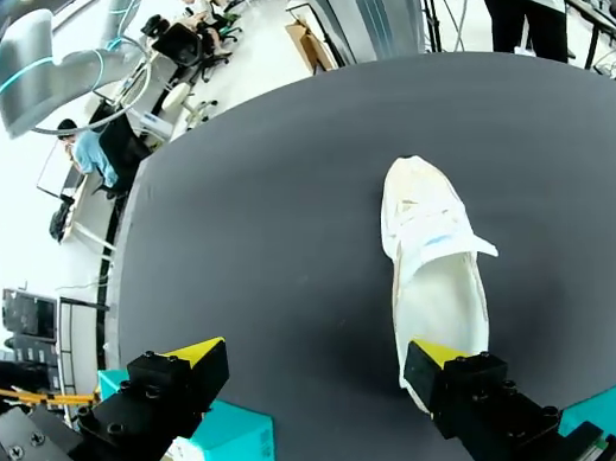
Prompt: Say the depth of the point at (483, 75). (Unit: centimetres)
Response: Roughly 32.0 cm.

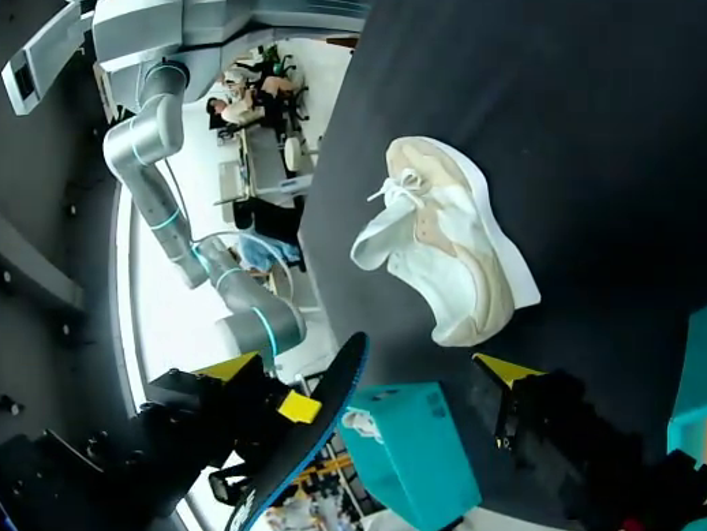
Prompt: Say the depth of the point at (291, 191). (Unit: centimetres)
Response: Roughly 321.7 cm.

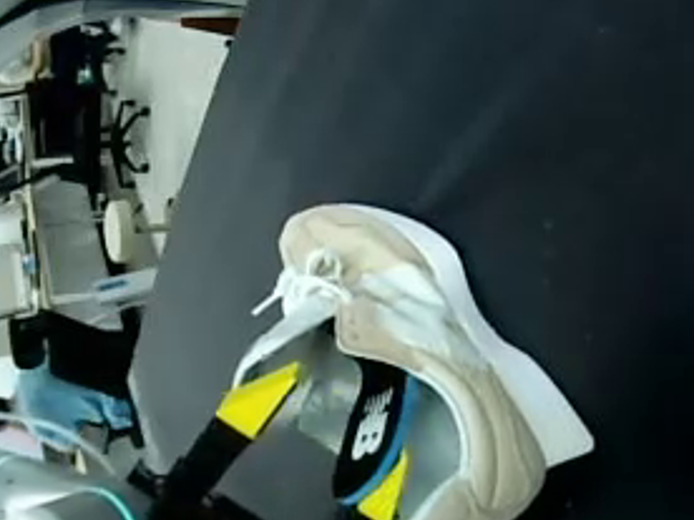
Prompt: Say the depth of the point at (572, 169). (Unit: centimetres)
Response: Roughly 28.6 cm.

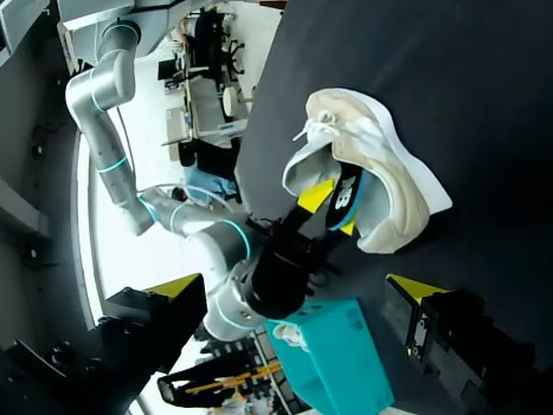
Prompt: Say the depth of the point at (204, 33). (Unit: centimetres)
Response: Roughly 356.3 cm.

